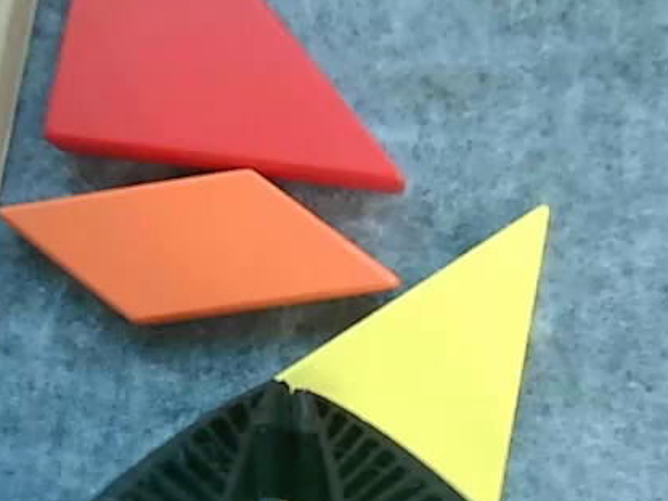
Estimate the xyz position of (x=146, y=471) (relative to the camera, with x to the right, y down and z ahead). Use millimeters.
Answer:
(-25, 30, 98)

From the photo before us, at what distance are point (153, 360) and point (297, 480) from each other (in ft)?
0.128

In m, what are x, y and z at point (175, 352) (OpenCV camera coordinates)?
(-0.030, 0.019, 0.137)

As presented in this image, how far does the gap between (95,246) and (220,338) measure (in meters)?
0.028

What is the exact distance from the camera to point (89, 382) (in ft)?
0.447

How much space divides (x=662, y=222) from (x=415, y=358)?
0.055 metres

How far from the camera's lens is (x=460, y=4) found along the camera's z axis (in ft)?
0.479

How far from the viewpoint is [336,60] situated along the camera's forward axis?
0.145 meters

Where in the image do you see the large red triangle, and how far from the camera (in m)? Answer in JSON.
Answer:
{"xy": [191, 60], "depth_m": 0.135}

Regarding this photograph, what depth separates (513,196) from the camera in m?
0.140

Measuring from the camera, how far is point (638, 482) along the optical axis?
5.19 inches

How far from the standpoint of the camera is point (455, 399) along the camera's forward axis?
125 millimetres

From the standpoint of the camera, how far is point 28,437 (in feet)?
0.442

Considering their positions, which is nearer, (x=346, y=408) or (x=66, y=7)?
(x=346, y=408)

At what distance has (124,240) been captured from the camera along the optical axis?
5.17 inches

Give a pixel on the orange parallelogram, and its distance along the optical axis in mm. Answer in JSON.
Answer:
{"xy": [198, 243], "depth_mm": 130}

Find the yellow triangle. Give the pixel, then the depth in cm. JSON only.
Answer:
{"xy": [447, 347], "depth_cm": 12.7}

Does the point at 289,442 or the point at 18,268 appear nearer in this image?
the point at 289,442

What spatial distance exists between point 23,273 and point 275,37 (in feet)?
0.217

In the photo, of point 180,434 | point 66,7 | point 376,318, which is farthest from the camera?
point 66,7
